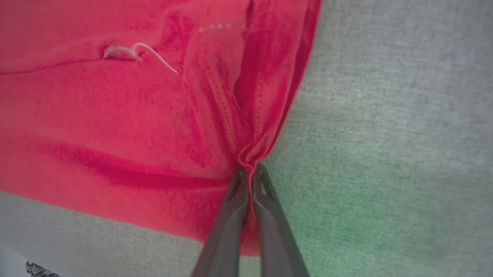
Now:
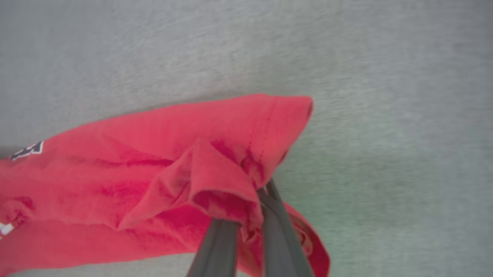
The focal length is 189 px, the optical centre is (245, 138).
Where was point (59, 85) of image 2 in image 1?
out of view
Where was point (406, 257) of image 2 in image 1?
out of view
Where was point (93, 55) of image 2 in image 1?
out of view
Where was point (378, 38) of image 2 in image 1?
out of view
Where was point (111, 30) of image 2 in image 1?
out of view
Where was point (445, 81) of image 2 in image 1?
out of view
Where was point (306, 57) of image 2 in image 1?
out of view
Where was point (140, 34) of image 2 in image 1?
out of view
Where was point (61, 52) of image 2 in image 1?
out of view
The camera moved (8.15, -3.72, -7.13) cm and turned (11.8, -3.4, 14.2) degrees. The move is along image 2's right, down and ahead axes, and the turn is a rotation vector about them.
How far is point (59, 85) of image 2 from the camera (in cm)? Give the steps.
In image 1: out of view, so can't triangulate
Depth by eye ≈ 20.7 cm
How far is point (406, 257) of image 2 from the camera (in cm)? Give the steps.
In image 1: out of view, so can't triangulate
Depth by eye ≈ 11.6 cm
